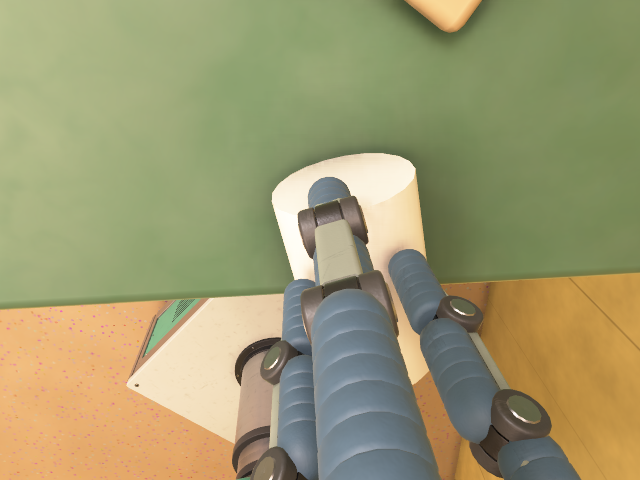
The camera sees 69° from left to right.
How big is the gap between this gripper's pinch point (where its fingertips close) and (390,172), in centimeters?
5.2

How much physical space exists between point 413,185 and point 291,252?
5.9 cm

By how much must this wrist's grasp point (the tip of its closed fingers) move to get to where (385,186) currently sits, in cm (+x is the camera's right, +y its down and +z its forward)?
(1.5, -3.3, 1.5)

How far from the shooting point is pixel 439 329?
14.4cm

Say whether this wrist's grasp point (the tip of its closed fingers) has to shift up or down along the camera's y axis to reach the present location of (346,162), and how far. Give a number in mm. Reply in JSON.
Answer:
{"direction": "up", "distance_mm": 49}

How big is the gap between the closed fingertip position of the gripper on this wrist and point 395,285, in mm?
19

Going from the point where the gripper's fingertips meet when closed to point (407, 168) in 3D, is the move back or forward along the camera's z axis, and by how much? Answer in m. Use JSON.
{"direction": "forward", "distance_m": 0.026}

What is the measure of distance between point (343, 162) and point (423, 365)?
106 mm

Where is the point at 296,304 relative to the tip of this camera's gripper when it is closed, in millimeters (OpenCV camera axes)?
(-20, 13, 1)

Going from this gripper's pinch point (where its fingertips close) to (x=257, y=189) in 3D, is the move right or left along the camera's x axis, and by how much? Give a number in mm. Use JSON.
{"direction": "left", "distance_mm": 43}

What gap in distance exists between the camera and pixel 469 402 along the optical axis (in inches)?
4.76

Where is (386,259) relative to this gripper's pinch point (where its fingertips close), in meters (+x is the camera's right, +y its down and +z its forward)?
(0.016, -0.004, 0.015)

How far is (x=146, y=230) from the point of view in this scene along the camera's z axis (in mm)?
244

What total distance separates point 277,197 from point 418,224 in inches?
2.45

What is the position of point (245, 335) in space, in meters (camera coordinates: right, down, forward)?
(-0.169, 0.217, 1.056)

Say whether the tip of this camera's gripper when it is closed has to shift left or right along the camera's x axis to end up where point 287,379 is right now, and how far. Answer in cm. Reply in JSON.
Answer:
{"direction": "left", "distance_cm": 2.2}

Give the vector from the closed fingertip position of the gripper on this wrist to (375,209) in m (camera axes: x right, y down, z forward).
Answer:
(0.010, -0.023, 0.003)

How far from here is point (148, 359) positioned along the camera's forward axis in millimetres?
1090

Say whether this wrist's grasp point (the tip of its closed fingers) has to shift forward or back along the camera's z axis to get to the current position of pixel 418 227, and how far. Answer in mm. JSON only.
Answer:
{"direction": "forward", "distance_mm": 25}

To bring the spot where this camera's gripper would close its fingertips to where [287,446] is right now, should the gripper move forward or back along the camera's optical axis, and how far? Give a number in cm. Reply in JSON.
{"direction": "back", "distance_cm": 5.0}
